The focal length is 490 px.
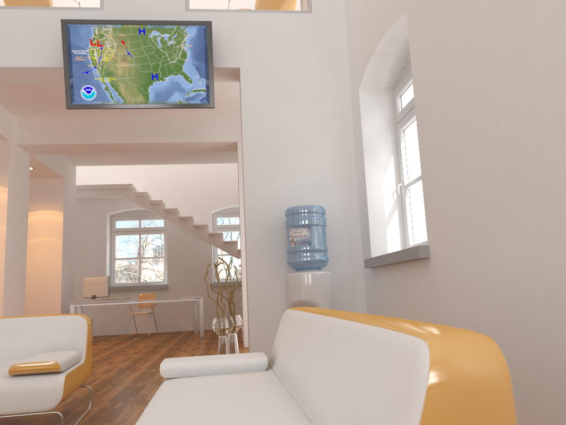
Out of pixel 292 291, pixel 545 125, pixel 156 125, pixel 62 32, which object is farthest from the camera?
pixel 156 125

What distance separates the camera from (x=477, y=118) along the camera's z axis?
249cm

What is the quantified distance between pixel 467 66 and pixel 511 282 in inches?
44.8

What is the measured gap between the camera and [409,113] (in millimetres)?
4290

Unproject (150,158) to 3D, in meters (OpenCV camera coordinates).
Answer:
(-2.55, -1.04, 9.45)

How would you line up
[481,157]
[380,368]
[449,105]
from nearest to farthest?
1. [380,368]
2. [481,157]
3. [449,105]

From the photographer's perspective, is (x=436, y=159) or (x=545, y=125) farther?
(x=436, y=159)

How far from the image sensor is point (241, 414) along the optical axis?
1.56 metres

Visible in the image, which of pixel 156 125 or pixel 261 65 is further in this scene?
pixel 156 125

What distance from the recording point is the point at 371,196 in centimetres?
454

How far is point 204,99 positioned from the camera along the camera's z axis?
4.76 m

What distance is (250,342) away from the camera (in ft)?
14.8

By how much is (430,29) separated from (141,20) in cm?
285

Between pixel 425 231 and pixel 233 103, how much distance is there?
11.6 feet

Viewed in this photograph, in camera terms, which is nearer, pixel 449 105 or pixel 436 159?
pixel 449 105

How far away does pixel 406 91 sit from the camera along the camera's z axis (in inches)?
176

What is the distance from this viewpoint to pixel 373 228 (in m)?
4.49

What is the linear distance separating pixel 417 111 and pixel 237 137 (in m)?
4.40

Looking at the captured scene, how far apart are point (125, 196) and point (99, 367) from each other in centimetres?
537

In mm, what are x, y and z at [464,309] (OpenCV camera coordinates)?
(997, 530, 2693)

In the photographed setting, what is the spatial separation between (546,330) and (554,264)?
0.93 feet

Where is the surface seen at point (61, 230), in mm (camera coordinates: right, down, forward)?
(-4003, 324, 8842)

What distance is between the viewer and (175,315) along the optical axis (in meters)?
10.7
